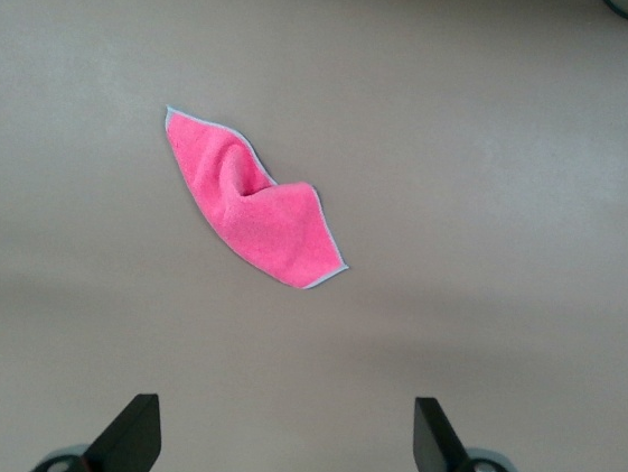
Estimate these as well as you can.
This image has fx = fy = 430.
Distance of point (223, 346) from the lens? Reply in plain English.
In this image, the depth of point (223, 346) is roughly 576 millimeters.
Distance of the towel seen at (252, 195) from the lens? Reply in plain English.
In this image, the depth of the towel seen at (252, 195) is roughly 538 millimeters.
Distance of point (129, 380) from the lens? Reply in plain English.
In this image, the depth of point (129, 380) is roughly 578 millimeters.
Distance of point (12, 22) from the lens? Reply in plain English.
In this image, the depth of point (12, 22) is roughly 517 millimeters.
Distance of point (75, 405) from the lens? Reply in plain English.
In this image, the depth of point (75, 405) is roughly 580 millimeters.
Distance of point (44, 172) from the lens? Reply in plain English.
In this image, the depth of point (44, 172) is roughly 539 millimeters.
